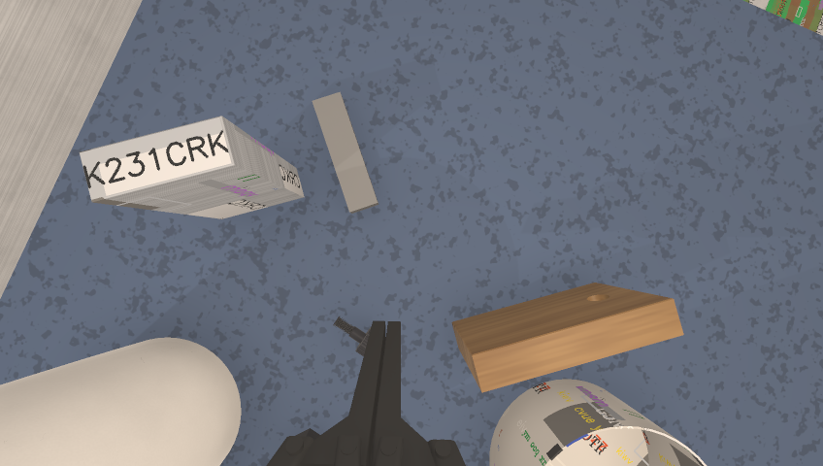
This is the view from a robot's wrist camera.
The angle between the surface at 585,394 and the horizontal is 89°.
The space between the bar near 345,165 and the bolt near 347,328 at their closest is 7.3 cm.
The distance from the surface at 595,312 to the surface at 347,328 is 15.5 cm.
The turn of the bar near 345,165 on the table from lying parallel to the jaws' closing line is 70°.
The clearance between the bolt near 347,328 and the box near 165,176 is 9.0 cm.
